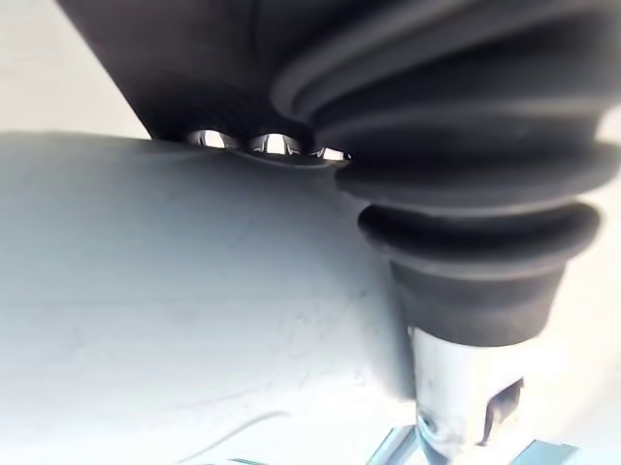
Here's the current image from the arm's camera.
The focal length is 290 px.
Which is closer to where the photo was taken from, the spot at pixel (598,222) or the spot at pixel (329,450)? The spot at pixel (598,222)
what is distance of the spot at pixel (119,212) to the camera About 7.2 cm
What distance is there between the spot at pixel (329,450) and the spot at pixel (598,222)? About 8.7 cm
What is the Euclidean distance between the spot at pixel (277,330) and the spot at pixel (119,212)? About 4.9 cm
